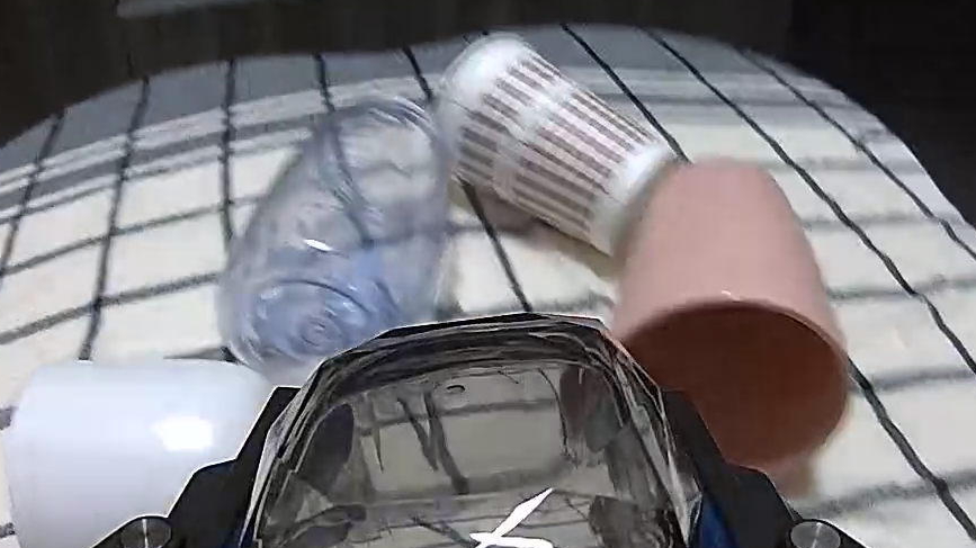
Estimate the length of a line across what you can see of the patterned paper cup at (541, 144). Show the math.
Actual size: about 5.8 cm
Opposite edges: (505, 202), (580, 85)
Apparent size = sqrt((580 - 505)^2 + (202 - 85)^2) = 139 px
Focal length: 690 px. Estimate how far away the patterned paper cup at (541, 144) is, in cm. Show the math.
Distance from the camera = focal length * actual size / apparent size = 690 * 5.8 / 139 = 28.8 cm
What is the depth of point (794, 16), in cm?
95.9
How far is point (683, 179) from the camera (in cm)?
23.9
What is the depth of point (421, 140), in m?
0.280
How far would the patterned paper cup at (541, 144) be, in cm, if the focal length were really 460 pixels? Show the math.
Distance from the camera = focal length * actual size / apparent size = 460 * 5.8 / 139 = 19.2 cm
